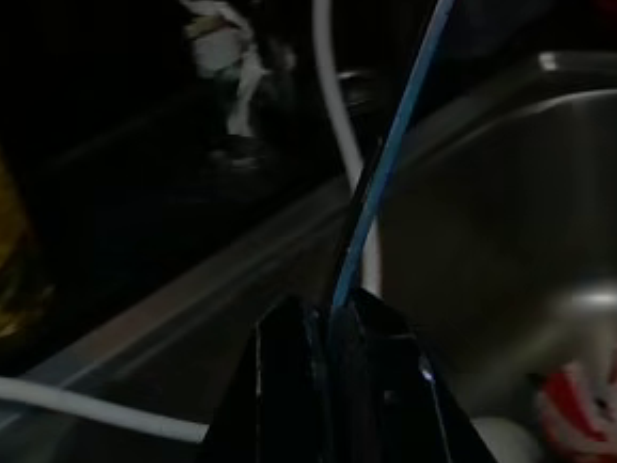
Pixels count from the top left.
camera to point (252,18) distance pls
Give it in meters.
approximately 0.531 m
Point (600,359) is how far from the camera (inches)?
approximately 24.1 in
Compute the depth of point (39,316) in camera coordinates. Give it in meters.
approximately 0.491 m
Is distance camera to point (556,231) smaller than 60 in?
yes
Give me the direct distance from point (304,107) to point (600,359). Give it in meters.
approximately 0.266 m
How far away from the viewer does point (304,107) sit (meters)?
approximately 0.590 m
